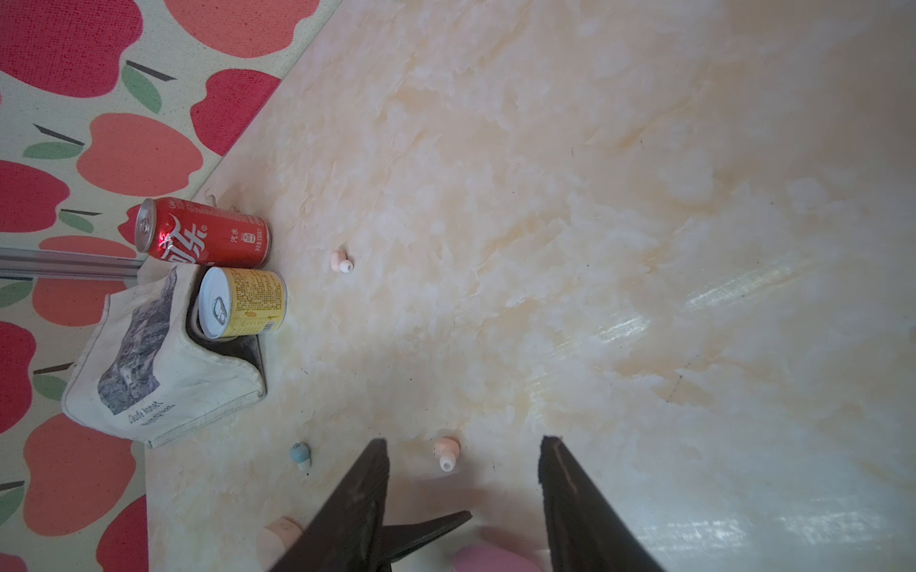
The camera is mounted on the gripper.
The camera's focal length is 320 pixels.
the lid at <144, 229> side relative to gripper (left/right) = left
